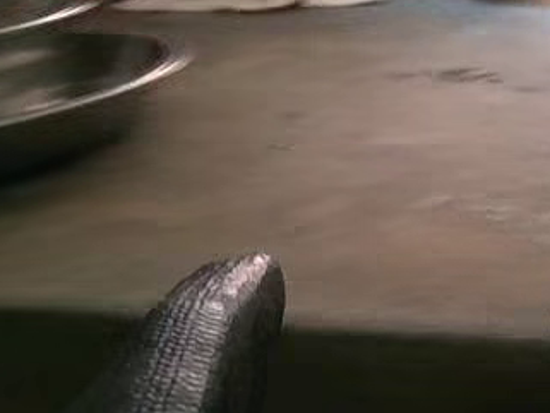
Does the surface at (446, 287) fall at a range of less than 4 inches from the camera? True or false?
False.
Tell me the distance between the camera and the surface at (520, 264). Reply in plain English.
The surface at (520, 264) has a depth from the camera of 7.0 inches.
what depth is the surface at (466, 227) at
Reply in plain English.
Relative to the camera, the surface at (466, 227) sits at a depth of 7.9 inches.
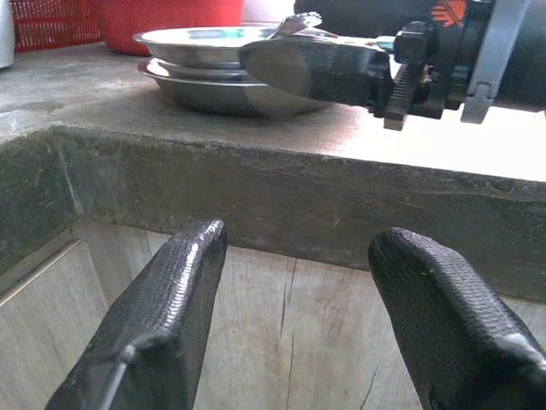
Does the surface at (197, 70) fall at a range of less than 20 inches from the camera? True or false?
True.
Tell me the distance between the camera and the surface at (8, 63). Reply in plain English.
The surface at (8, 63) has a depth from the camera of 15.2 inches.
what depth is the surface at (123, 18) at
Reply in plain English.
Relative to the camera, the surface at (123, 18) sits at a depth of 18.1 inches.
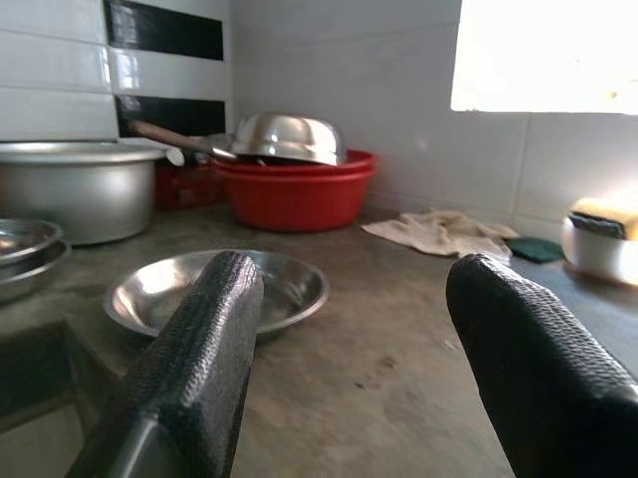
Does the surface at (505, 371) fall at a range of less than 1 inch from the camera? True or false?
False.
Tell me the distance between the camera and the surface at (293, 147). Reply in plain English.
The surface at (293, 147) has a depth from the camera of 23.8 inches.
what depth is the surface at (67, 460) at
Reply in plain English.
Relative to the camera, the surface at (67, 460) sits at a depth of 15.3 inches.
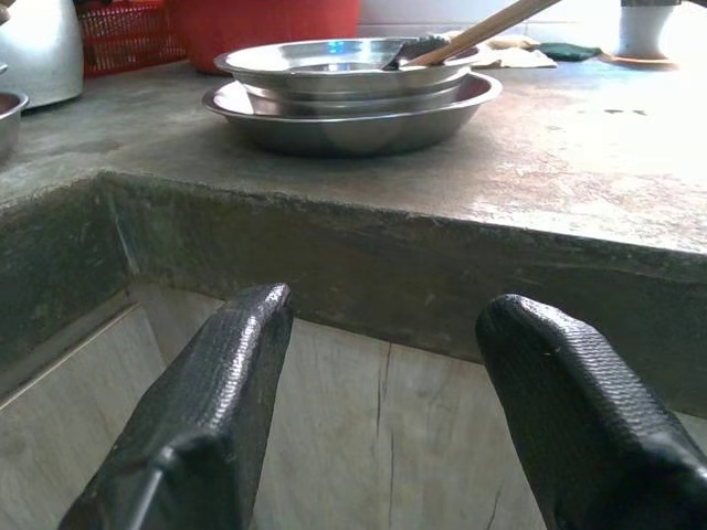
Does the surface at (548, 112) fall at a range of less than 32 inches from the camera? True or false?
True.
Tell me the distance between the camera and the surface at (618, 49). Reply in plain English.
The surface at (618, 49) has a depth from the camera of 20.1 inches.
what depth is the surface at (261, 62) at
Reply in plain English.
Relative to the camera, the surface at (261, 62) sits at a depth of 12.3 inches.
